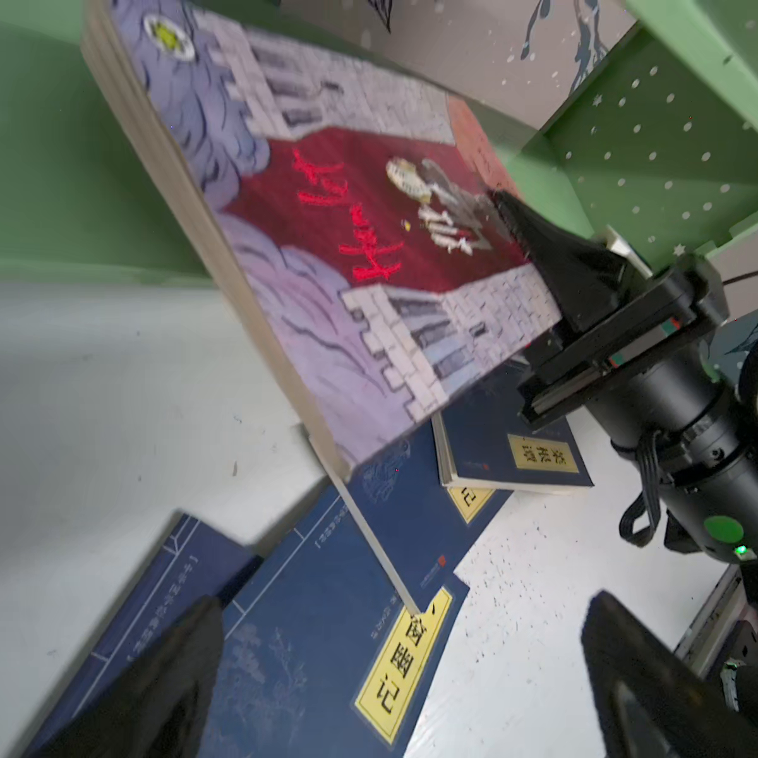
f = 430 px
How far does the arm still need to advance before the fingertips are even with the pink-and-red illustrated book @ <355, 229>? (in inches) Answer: 2.8 in.
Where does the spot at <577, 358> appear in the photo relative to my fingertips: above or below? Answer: Above.
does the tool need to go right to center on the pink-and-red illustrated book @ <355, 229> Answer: No.
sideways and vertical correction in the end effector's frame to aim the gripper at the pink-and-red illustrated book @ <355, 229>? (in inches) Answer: 0.6 in to the left, 2.6 in up.
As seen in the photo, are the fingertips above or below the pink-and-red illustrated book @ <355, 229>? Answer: Below.
